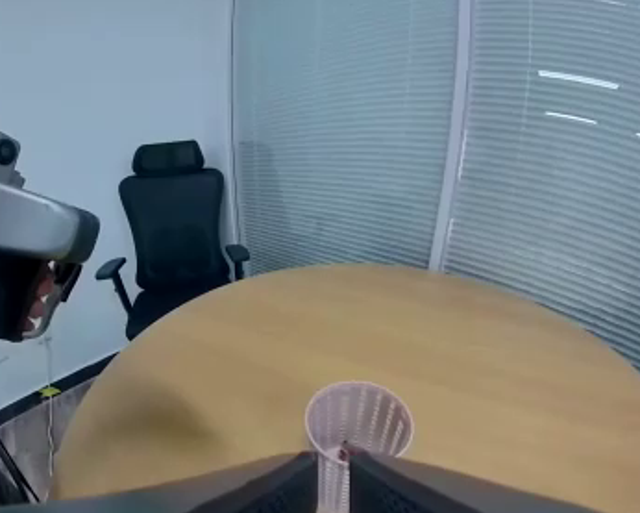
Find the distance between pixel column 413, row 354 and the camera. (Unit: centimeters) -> 42 centimeters
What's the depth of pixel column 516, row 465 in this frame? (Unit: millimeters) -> 218 millimeters
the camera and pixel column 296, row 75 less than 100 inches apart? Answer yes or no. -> yes
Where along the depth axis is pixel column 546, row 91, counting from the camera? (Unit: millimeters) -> 560 millimeters
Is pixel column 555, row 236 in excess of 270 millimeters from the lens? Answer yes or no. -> yes
